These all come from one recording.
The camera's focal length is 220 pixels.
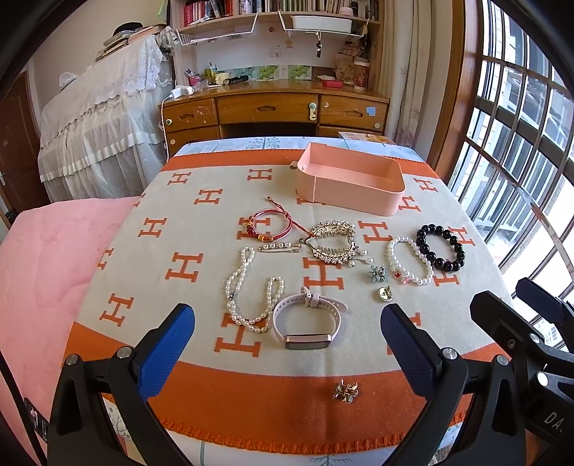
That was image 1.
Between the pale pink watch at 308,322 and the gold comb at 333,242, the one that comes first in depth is the pale pink watch.
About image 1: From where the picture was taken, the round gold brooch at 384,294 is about 23.0 centimeters away.
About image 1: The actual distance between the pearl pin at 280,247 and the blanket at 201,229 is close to 12.3 centimeters.
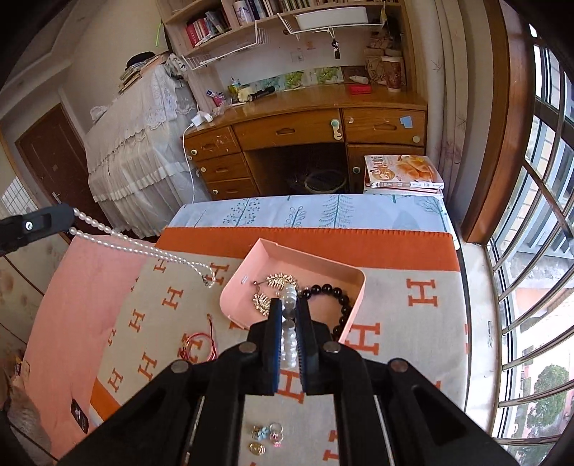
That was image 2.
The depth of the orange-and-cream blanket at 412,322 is 24.7 centimeters.
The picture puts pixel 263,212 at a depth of 47.1 centimeters.
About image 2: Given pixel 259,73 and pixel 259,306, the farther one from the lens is pixel 259,73.
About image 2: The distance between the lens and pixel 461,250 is 64.4 centimeters.
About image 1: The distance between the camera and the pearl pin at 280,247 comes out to 28.1 centimeters.
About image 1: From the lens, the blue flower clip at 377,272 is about 24.2 centimeters away.
